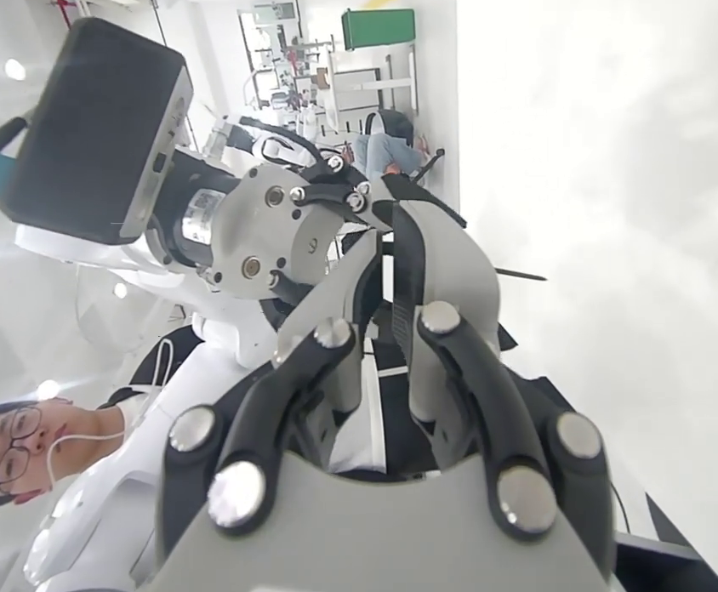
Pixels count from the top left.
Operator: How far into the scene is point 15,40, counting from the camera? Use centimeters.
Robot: 454.3 cm
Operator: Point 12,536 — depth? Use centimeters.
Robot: 460.7 cm
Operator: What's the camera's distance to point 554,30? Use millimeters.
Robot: 295 mm
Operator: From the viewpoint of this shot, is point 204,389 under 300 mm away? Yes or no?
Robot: No
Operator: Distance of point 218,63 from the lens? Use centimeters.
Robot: 566.9 cm
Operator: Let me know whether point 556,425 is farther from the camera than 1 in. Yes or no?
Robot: Yes
